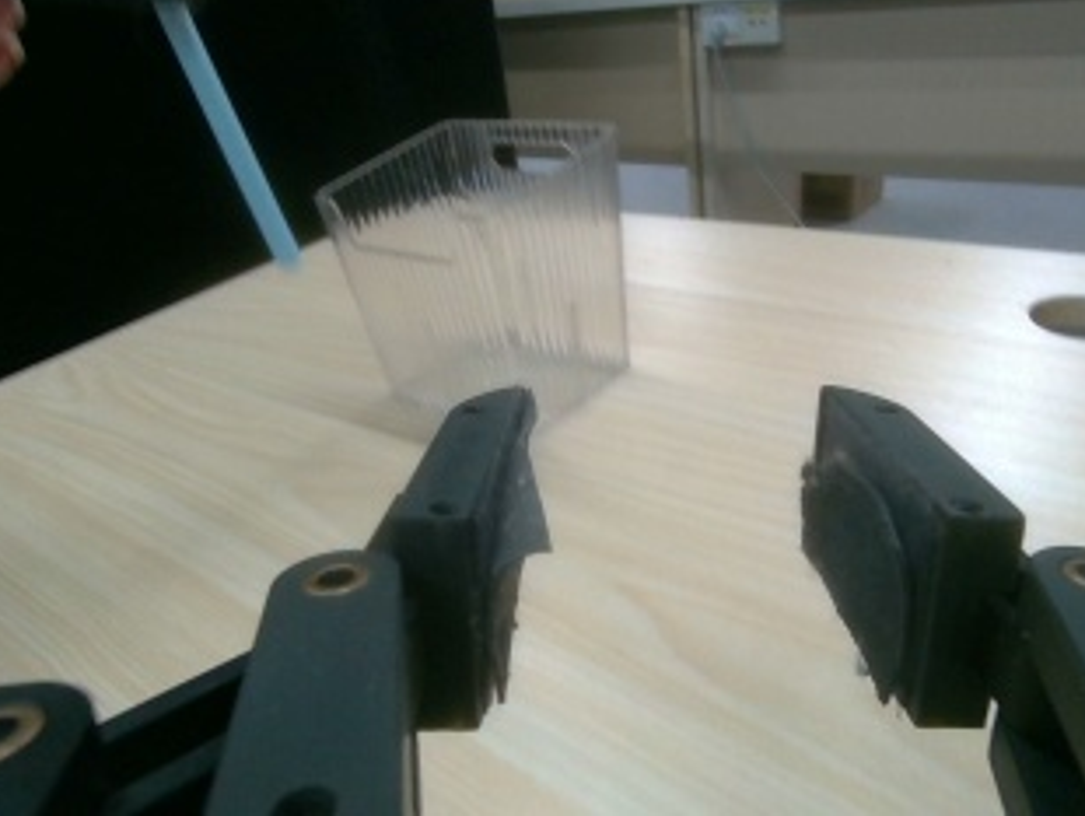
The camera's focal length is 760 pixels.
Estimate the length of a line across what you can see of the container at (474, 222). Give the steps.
Actual size ≈ 12.1 cm
Opposite edges: (353, 280), (622, 263)
Size in the image = √((622 - 353)² + (280 - 263)²) = 270 px
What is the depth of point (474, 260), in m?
0.289
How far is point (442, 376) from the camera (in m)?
0.345
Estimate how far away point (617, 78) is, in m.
1.565
